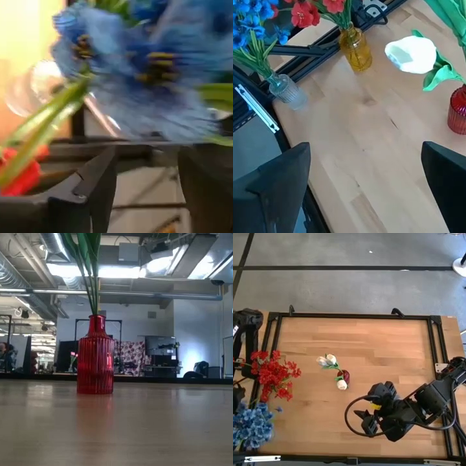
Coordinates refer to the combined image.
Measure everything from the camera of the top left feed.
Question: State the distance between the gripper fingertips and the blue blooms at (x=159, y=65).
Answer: Roughly 4.6 centimeters.

